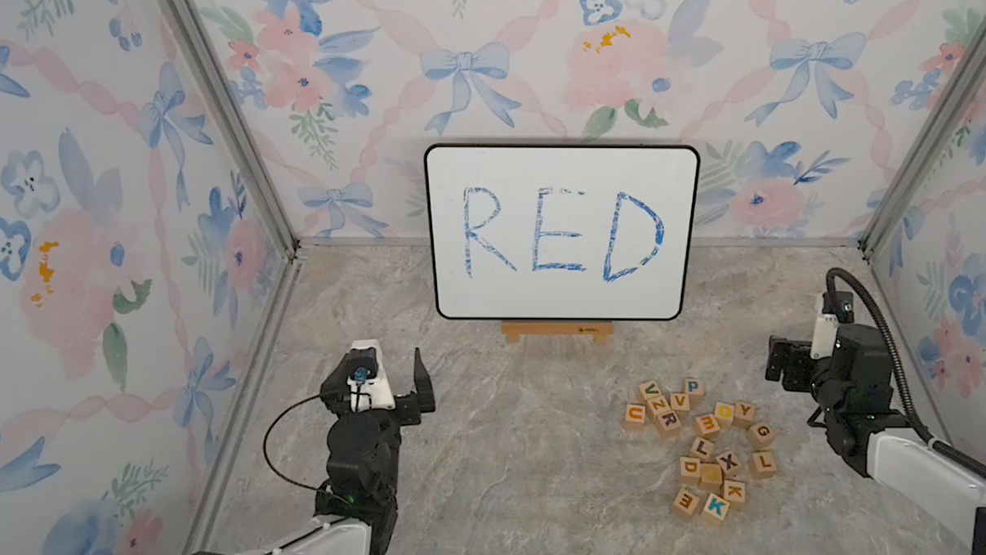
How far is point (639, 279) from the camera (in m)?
1.014
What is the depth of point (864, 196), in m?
1.197
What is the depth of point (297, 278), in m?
1.201
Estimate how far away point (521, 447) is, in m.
0.957
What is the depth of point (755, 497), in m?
0.910
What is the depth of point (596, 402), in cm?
101.3
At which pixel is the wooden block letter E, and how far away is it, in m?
(686, 502), 0.875 m
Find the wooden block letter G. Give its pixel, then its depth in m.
(763, 434), 0.942 m
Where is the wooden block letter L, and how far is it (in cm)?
(764, 463), 91.2 cm
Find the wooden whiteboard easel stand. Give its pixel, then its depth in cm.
(600, 330), 104.1 cm
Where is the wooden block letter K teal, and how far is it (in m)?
(714, 509), 0.865 m
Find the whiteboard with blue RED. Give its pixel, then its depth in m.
(518, 232), 0.984 m
